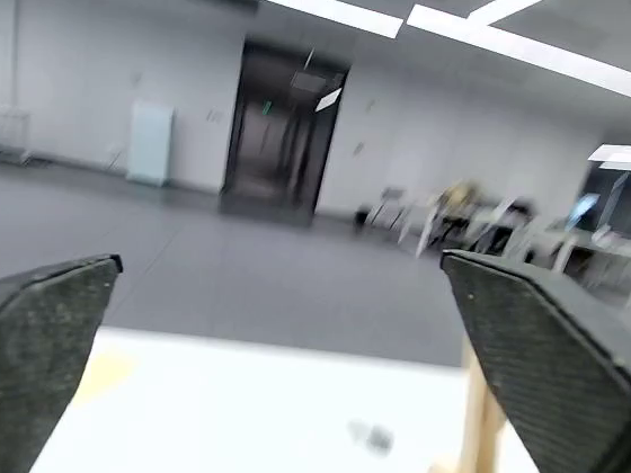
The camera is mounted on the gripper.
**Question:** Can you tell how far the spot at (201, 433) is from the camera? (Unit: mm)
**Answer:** approximately 338 mm

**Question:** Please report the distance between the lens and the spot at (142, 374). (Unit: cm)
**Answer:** approximately 39.4 cm

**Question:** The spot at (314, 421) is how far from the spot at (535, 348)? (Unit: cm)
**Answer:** approximately 38.0 cm

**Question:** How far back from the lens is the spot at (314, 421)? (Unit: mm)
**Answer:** approximately 388 mm

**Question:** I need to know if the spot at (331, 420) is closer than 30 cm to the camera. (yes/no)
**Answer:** no

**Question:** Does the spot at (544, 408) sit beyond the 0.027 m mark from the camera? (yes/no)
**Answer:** yes

